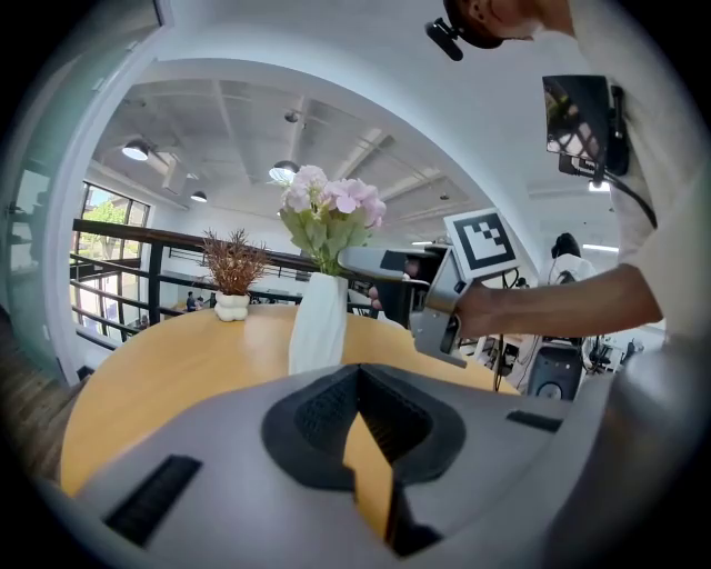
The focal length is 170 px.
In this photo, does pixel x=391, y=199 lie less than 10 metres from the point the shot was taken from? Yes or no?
Yes
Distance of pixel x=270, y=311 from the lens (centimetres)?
Looking through the camera, pixel x=270, y=311 is about 56.7 centimetres away.
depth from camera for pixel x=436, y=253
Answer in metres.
Seen from the camera, pixel x=436, y=253 lies at a depth of 0.149 metres.
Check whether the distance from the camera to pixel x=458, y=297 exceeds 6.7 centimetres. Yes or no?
Yes
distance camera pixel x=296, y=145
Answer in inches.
The depth of pixel x=296, y=145 is 106.2 inches.
